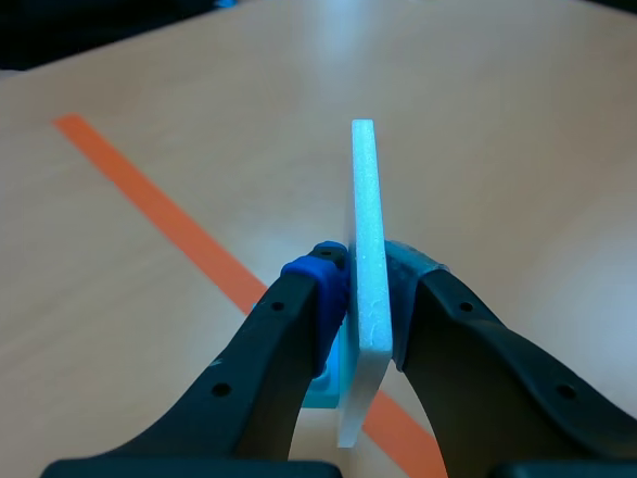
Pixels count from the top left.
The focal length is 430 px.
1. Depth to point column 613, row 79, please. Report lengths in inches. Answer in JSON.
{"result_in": 16.0}
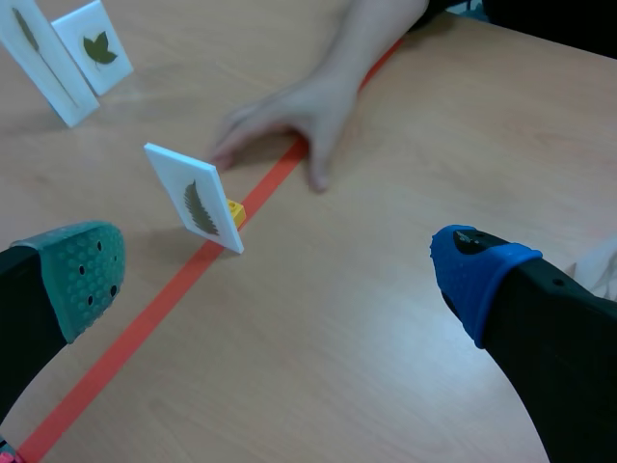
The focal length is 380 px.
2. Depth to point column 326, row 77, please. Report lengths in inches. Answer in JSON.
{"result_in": 15.3}
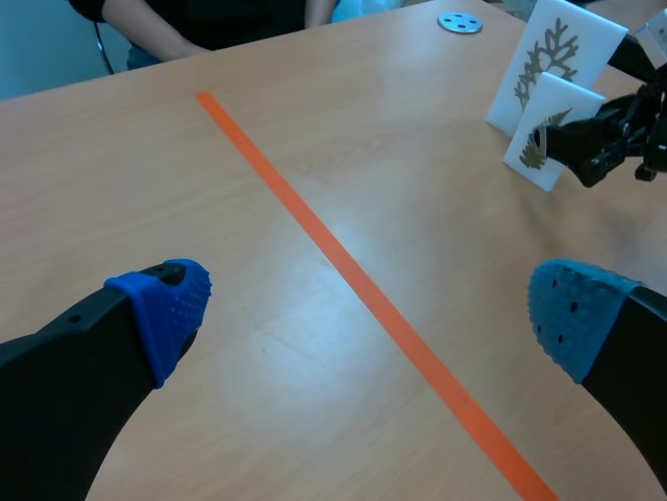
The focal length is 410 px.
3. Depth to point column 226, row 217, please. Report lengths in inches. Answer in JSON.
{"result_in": 15.6}
